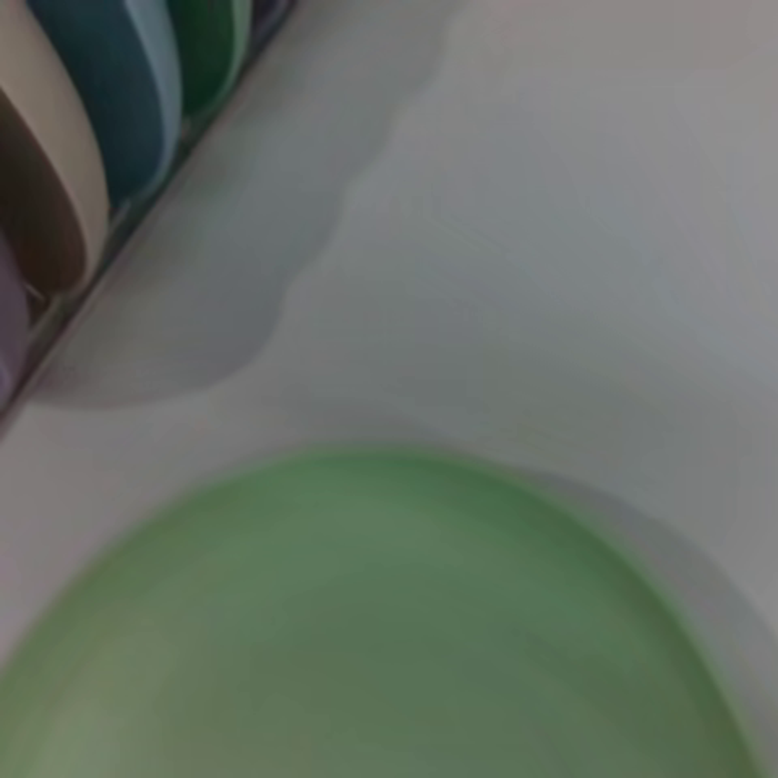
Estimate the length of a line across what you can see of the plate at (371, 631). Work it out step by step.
True span ≈ 17.9 cm
Edges: (46, 615), (673, 615)
Span in pixels = 673 − 46 = 627 px
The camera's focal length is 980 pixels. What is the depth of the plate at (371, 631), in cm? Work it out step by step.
Distance from the camera = focal length × true span / span in pixels = 980 × 17.9 / 627 = 28.0 cm
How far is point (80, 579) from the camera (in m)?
0.291
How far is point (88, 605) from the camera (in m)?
0.284
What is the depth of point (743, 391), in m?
0.296
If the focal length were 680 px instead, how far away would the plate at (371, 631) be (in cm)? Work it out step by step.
Distance from the camera = focal length × true span / span in pixels = 680 × 17.9 / 627 = 19.4 cm
